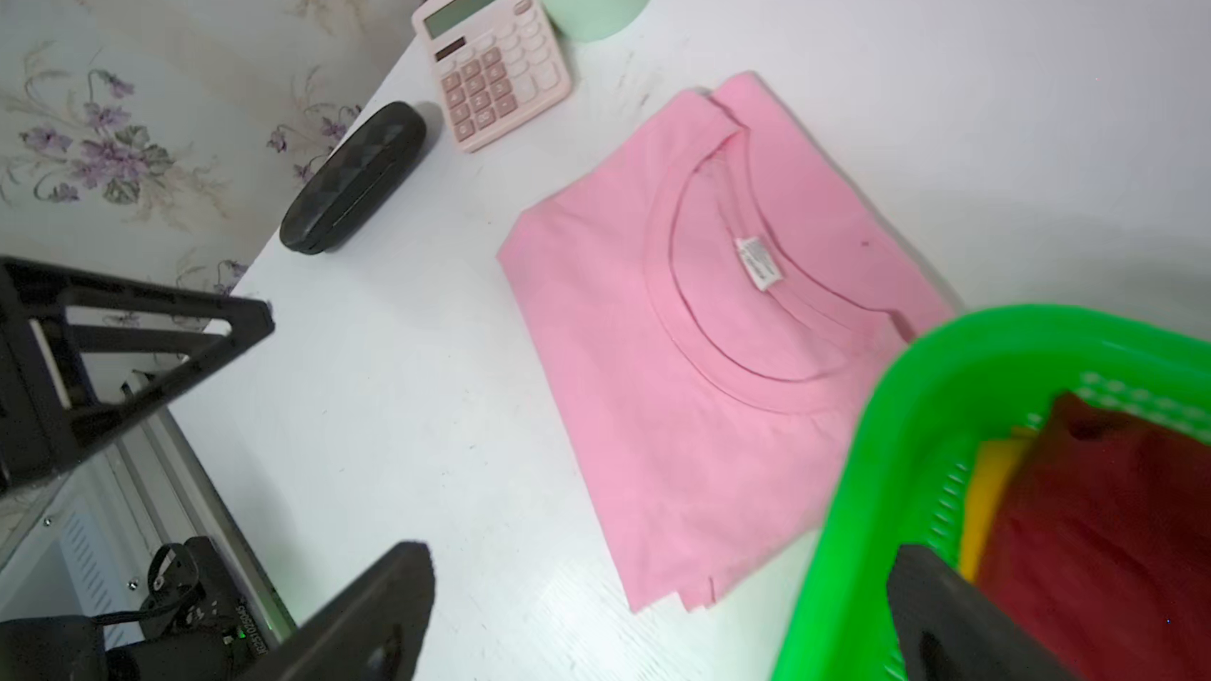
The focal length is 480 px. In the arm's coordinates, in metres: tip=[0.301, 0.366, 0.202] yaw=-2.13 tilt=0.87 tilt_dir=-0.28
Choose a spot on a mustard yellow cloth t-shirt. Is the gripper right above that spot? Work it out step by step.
Mustard yellow cloth t-shirt: pixel (987, 493)
Where the gripper would land: (754, 520)
Offset right in the image ≈ 0.106 m
Offset up in the image ≈ 0.015 m
Image right, in the arm's axes = (cos(yaw), sin(yaw)) = (cos(-2.13), sin(-2.13)) = (-0.531, -0.848)
Image up, in the arm's axes = (-sin(yaw), cos(yaw)) = (0.848, -0.531)
Move = offset right × image right + offset up × image up = 0.106 × (-0.531, -0.848) + 0.015 × (0.848, -0.531) = (-0.044, -0.098) m
New position = tip + move = (0.301, 0.366) + (-0.044, -0.098) = (0.257, 0.268) m
Length of the move = √((-0.044)² + (-0.098)²) = 0.107 m
Lined up (within 0.02 m)? 0.107 ≥ 0.02, so no
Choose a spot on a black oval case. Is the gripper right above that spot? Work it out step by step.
Black oval case: pixel (353, 177)
Where the gripper would land: (754, 520)
Offset right in the image ≈ -0.320 m
Offset up in the image ≈ 0.244 m
Image right, in the arm's axes = (cos(yaw), sin(yaw)) = (cos(-2.13), sin(-2.13)) = (-0.531, -0.848)
Image up, in the arm's axes = (-sin(yaw), cos(yaw)) = (0.848, -0.531)
Move = offset right × image right + offset up × image up = -0.320 × (-0.531, -0.848) + 0.244 × (0.848, -0.531) = (0.377, 0.142) m
New position = tip + move = (0.301, 0.366) + (0.377, 0.142) = (0.678, 0.508) m
Length of the move = √(0.377² + 0.142²) = 0.403 m
Lined up (within 0.02 m)? 0.403 ≥ 0.02, so no
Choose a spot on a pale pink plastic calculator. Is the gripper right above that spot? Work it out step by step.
Pale pink plastic calculator: pixel (494, 62)
Where the gripper would land: (754, 520)
Offset right in the image ≈ -0.197 m
Offset up in the image ≈ 0.334 m
Image right, in the arm's axes = (cos(yaw), sin(yaw)) = (cos(-2.13), sin(-2.13)) = (-0.531, -0.848)
Image up, in the arm's axes = (-sin(yaw), cos(yaw)) = (0.848, -0.531)
Move = offset right × image right + offset up × image up = -0.197 × (-0.531, -0.848) + 0.334 × (0.848, -0.531) = (0.388, -0.010) m
New position = tip + move = (0.301, 0.366) + (0.388, -0.010) = (0.689, 0.356) m
Length of the move = √(0.388² + (-0.010)²) = 0.388 m
Lined up (within 0.02 m)? 0.388 ≥ 0.02, so no
